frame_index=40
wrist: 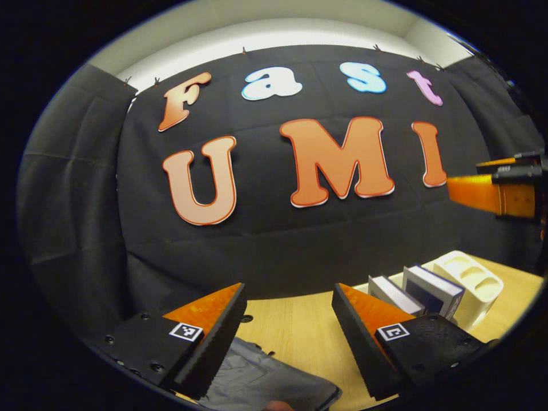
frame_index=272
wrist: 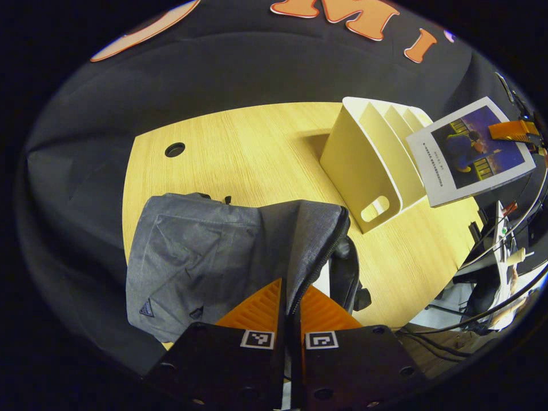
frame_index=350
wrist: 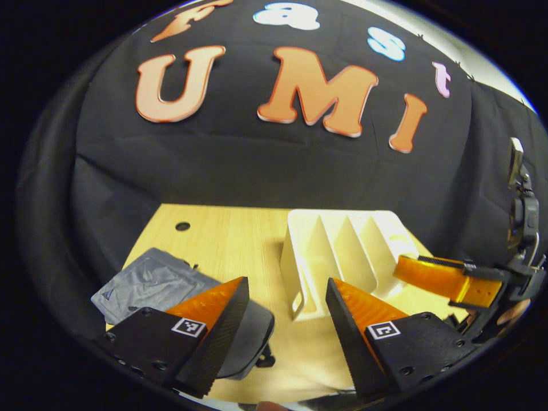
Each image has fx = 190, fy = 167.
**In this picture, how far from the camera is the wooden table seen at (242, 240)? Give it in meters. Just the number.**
0.584

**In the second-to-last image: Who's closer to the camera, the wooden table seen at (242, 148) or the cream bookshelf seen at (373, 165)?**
cream bookshelf

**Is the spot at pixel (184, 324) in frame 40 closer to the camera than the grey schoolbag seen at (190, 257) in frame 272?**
yes

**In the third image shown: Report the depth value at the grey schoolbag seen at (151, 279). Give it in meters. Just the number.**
0.343

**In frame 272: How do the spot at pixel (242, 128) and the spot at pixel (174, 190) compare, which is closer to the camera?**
spot at pixel (174, 190)

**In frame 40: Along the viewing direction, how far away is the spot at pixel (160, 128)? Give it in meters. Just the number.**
0.290

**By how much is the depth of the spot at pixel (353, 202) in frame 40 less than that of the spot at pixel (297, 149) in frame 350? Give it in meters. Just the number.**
0.350

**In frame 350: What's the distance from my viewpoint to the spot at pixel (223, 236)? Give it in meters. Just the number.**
0.586

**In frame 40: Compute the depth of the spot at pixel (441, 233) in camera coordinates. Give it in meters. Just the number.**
0.237

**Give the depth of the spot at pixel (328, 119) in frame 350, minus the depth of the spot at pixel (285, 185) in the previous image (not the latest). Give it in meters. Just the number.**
0.126

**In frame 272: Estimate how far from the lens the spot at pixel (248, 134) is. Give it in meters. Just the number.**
0.445

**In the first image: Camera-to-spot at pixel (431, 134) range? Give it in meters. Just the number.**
0.222

